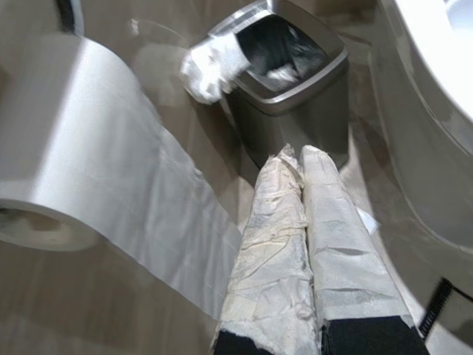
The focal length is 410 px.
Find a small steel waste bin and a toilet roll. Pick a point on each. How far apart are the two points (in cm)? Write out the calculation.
Small steel waste bin: pixel (289, 96), depth ≈ 61.0 cm
Toilet roll: pixel (84, 164), depth ≈ 20.3 cm
Offset across the image ≈ 18.2 cm
Depth offset = 61.0 − 20.3 = 40.7 cm
Total distance = √(offset across the image² + depth offset²) = √(18.2² + 40.7²) = 44.6 cm
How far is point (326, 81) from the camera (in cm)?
62.0
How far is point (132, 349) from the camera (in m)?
0.42
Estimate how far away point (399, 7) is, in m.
0.49
